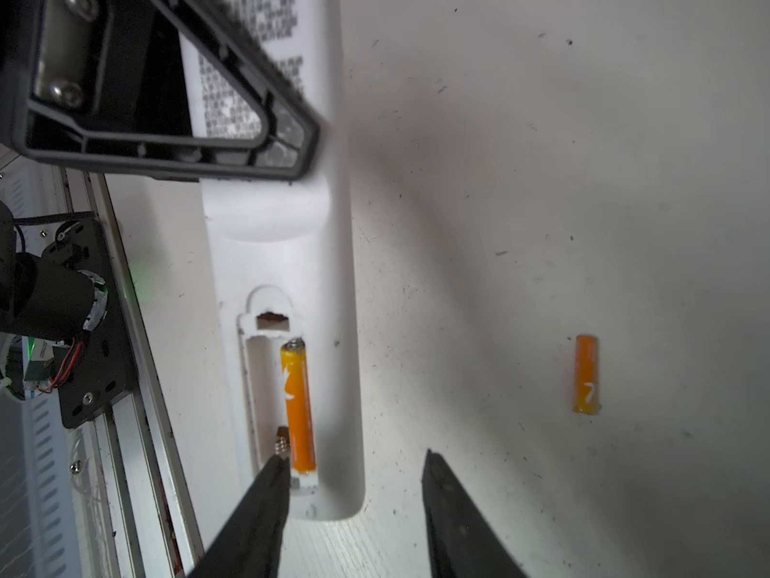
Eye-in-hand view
Input: does the gripper need to shift left to line up with the spring contact seen at (282, 440)
Answer in JSON.
Output: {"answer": true}
Input: What forward advance puts the fingertips level with the spring contact seen at (282, 440)? In inches, please. Answer in JSON.
Output: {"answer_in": 0.8}
